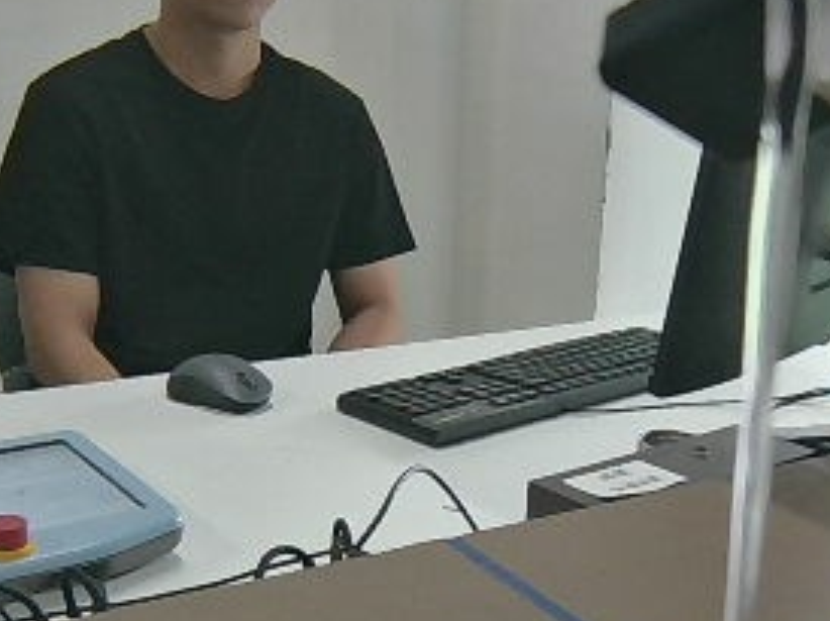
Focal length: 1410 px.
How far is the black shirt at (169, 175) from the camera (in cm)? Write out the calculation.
True size ≈ 39.8 cm
Edges: (46, 73), (311, 294)
Size in the image = √((311 - 46)² + (294 - 73)²) = 345 px
Depth = focal length × true size / size in the image = 1410 × 39.8 / 345 = 162.7 cm
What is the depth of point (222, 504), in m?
1.08
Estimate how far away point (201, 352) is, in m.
1.73
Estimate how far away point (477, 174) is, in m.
2.57
